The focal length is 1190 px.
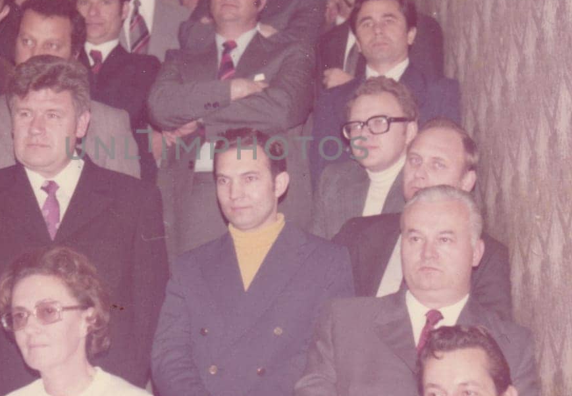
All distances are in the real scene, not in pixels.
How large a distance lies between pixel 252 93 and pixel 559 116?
118 centimetres

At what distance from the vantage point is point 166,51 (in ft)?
15.4

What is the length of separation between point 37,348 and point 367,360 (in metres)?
0.90

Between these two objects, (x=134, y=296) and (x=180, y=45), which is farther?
(x=180, y=45)

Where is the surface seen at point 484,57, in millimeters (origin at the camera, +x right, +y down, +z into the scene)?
(753, -536, 4546)

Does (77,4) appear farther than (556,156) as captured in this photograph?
Yes

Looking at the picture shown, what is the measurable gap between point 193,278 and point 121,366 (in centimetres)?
34

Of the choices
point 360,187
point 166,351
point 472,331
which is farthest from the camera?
point 360,187

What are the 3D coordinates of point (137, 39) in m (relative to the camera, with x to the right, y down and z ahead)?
(-0.68, -0.73, 5.43)

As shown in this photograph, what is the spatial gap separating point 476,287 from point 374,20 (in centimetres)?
131

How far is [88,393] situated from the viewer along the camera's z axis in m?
2.97

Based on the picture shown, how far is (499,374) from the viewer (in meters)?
2.86

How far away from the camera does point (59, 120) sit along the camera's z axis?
364 centimetres

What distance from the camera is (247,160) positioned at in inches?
141

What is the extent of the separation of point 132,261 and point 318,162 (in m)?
1.08

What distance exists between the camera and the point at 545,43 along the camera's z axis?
12.0ft

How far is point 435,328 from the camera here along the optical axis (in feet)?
10.0

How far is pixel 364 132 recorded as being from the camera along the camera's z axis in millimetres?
4064

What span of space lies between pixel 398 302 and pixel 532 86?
94 cm

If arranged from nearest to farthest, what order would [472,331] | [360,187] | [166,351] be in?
1. [472,331]
2. [166,351]
3. [360,187]

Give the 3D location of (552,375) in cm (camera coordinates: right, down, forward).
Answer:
(78, 52, 356)

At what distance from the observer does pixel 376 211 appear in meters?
4.08

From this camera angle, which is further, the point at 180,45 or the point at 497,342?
the point at 180,45
